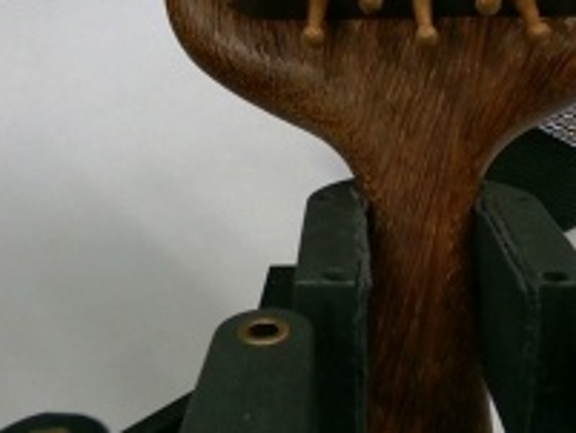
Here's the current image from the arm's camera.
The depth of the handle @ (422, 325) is 0.088m.
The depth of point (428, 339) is 0.088m.
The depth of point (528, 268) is 0.073m.
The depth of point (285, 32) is 0.094m.
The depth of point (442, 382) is 0.087m.
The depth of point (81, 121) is 0.362m.
